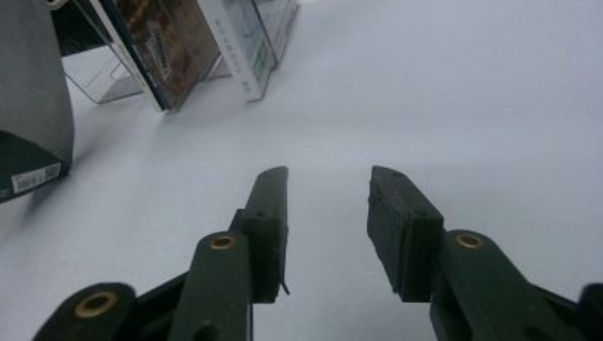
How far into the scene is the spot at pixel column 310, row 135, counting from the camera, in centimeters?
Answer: 22.0 centimeters
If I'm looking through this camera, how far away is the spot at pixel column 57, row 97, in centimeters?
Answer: 26.7 centimeters
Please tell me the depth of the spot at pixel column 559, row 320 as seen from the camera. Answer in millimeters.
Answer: 49 millimeters
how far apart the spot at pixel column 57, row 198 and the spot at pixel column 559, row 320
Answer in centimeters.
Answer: 33.4 centimeters
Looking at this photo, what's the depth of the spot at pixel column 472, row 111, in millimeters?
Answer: 190 millimeters
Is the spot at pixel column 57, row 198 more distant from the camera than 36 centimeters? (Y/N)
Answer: N
